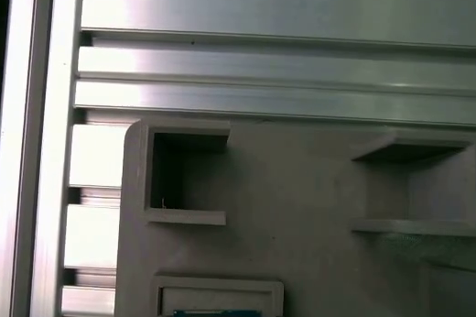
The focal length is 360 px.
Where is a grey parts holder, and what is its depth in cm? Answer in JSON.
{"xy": [423, 175], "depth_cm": 16.0}
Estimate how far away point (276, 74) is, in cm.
18.5
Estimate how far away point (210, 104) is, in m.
0.184
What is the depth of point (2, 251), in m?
0.181
